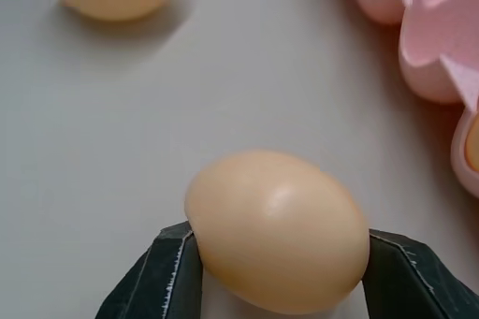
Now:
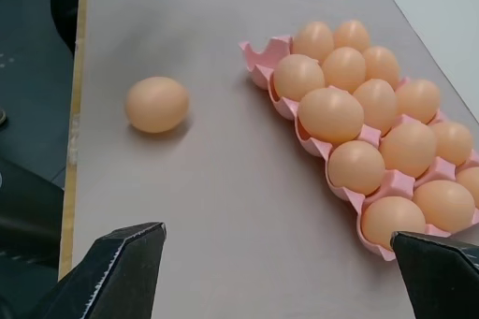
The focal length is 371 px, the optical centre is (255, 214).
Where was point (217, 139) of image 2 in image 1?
[238, 46]
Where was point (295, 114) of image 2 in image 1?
[409, 1]
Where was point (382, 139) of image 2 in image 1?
out of view
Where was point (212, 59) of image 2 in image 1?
out of view
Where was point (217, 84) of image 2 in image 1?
out of view
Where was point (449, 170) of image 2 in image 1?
out of view
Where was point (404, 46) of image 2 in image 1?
out of view
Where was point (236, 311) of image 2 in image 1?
out of view
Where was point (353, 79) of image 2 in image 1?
out of view
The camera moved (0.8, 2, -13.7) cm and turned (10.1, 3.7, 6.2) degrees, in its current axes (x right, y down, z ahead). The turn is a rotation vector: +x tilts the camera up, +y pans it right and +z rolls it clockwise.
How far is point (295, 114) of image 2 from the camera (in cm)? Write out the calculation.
Match in image 1: (409, 1)
Lens distortion: small
Corrected for the turn = (409, 1) rotated by (-10.1, -3.7, -6.2) degrees = (353, 72)
Parallax in x = 353 - 295 = 58 px
Pixels from centre = 353 - 255 = 98 px
Depth = (focal length * move right - pixels from centre * move ahead) / parallax = (371 * 0.8 - 98 * (-13.7)) / 58 = (296.8 - (-1342.6)) / 58 = 1639.4 / 58 = 28.3 cm
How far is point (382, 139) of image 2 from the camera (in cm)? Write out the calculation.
Match in image 1: out of view, so can't triangulate
Depth ≈ 28.9 cm
